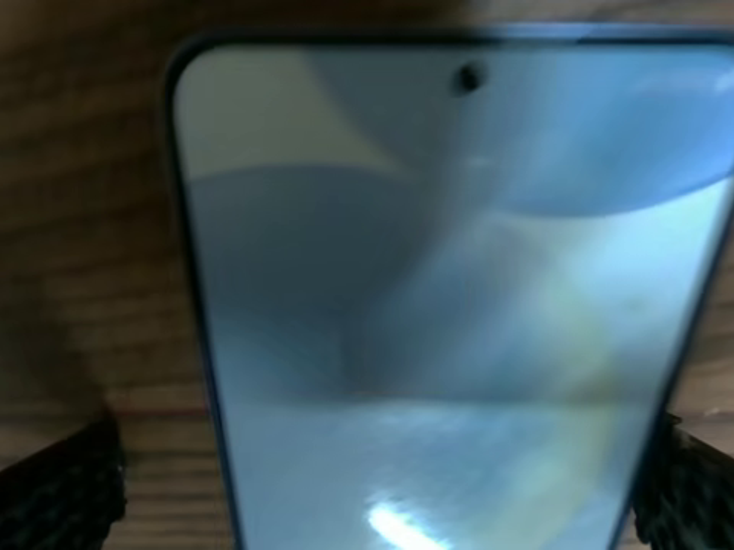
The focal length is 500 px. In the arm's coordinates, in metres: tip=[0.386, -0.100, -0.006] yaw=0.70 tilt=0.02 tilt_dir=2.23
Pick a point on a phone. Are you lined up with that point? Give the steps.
Phone: pixel (457, 190)
Spot straight below the gripper: (357, 451)
Offset right in the picture ≈ 0.015 m
Offset up in the picture ≈ 0.052 m
Picture right, in the arm's axes = (cos(yaw), sin(yaw)) = (cos(0.70), sin(0.70)) = (0.765, 0.644)
Picture up, in the arm's axes = (-sin(yaw), cos(yaw)) = (-0.644, 0.765)
Move = offset right × picture right + offset up × picture up = 0.015 × (0.765, 0.644) + 0.052 × (-0.644, 0.765) = (-0.022, 0.049) m
New position = tip + move = (0.386, -0.100) + (-0.022, 0.049) = (0.364, -0.051) m
Length of the move = √((-0.022)² + 0.049²) = 0.054 m
Lined up (within 0.02 m)? 0.054 ≥ 0.02, so no
